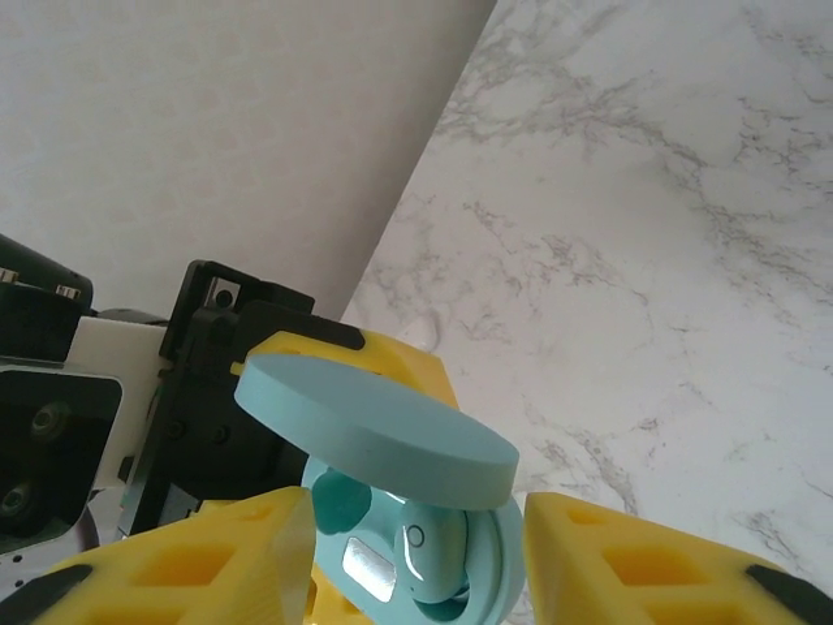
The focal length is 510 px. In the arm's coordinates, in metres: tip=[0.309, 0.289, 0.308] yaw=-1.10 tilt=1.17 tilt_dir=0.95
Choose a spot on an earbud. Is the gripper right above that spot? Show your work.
Earbud: at (430, 560)
Where the gripper would land: (447, 508)
Offset right in the picture ≈ -0.006 m
Offset up in the picture ≈ -0.009 m
Picture right, in the arm's axes = (cos(yaw), sin(yaw)) = (cos(-1.10), sin(-1.10)) = (0.454, -0.891)
Picture up, in the arm's axes = (-sin(yaw), cos(yaw)) = (0.891, 0.454)
Move = offset right · picture right + offset up · picture up = -0.006 · (0.454, -0.891) + (-0.009) · (0.891, 0.454) = (-0.011, 0.001) m
Goal = tip + move = (0.309, 0.289) + (-0.011, 0.001) = (0.298, 0.290) m
Length of the move = √((-0.011)² + 0.001²) = 0.011 m
Lined up (within 0.02 m)? 0.011 < 0.02, so yes
